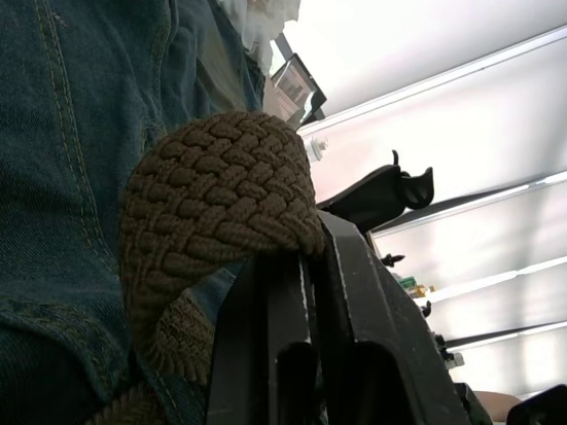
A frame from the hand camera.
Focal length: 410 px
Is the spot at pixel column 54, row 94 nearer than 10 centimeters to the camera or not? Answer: no
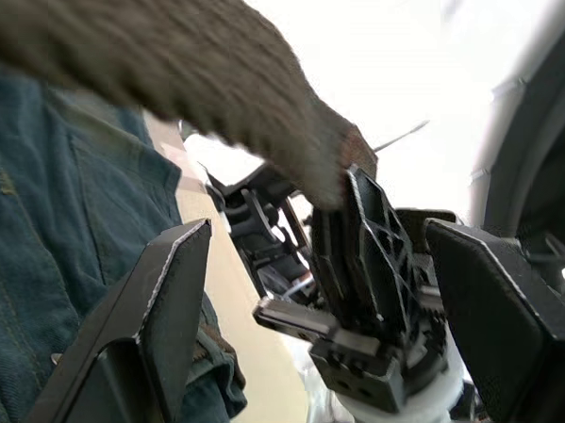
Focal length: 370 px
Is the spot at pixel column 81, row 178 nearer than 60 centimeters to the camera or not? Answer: yes
